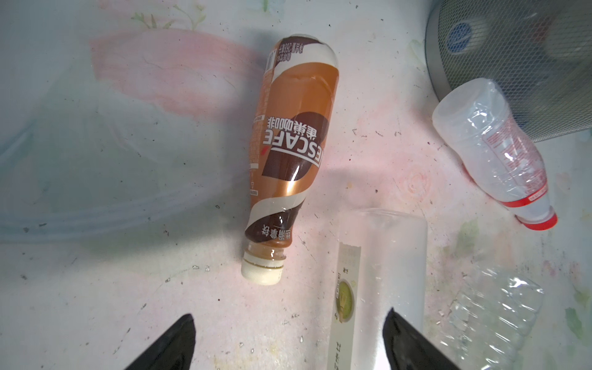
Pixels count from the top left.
am i right that the brown coffee bottle at pixel (289, 150) is further from camera than pixel (252, 320) Answer: No
Is pixel (164, 335) located more distant from the camera compared to pixel (191, 119)? Answer: No
What's the camera's distance to pixel (434, 207)? No need to be exact. Tell me briefly. Answer: Maybe 24 cm.
In this image, which is closer: pixel (399, 200) or pixel (164, 225)? Tell me briefly. Answer: Going with pixel (164, 225).
Report the depth value at pixel (442, 80). No need to be exact. Tell me briefly. Answer: 25 cm, roughly.
Estimate the distance that separates the brown coffee bottle at pixel (289, 150) and pixel (434, 207). No need to be exact. Answer in a sentence. Answer: I get 20 cm.
